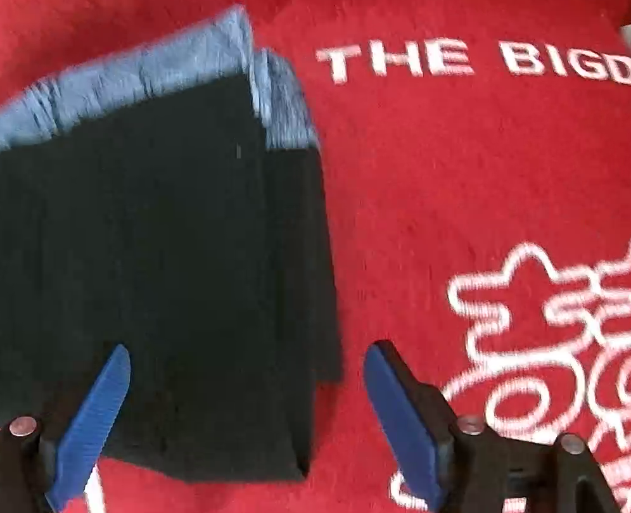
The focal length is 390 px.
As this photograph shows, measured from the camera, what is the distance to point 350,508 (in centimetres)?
16.2

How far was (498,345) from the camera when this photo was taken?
6.58 inches

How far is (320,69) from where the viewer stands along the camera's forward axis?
0.214 meters

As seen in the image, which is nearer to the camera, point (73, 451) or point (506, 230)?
point (73, 451)

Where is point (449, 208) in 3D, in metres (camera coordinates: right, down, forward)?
(0.067, -0.023, 0.185)

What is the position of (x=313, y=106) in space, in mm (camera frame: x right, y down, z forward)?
(1, -85, 211)

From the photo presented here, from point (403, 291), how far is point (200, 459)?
119 mm

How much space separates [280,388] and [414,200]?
0.357 feet

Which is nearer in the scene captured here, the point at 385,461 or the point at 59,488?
the point at 59,488

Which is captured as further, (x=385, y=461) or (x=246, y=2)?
(x=246, y=2)

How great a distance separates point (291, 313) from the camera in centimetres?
16.0

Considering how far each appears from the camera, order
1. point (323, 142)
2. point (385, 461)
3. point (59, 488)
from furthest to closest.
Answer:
point (323, 142)
point (385, 461)
point (59, 488)

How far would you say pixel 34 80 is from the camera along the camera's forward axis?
0.768 ft

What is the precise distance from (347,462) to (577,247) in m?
0.155

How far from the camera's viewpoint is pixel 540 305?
16.7 centimetres

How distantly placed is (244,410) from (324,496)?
0.217 feet

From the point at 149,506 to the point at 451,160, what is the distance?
0.822ft

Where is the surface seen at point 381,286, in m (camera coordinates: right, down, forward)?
(0.031, 0.014, 0.183)

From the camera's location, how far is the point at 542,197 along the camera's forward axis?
0.177 metres

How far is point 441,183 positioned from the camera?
18.8cm

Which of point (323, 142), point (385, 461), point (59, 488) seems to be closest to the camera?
point (59, 488)

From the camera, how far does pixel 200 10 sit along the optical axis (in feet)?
0.693
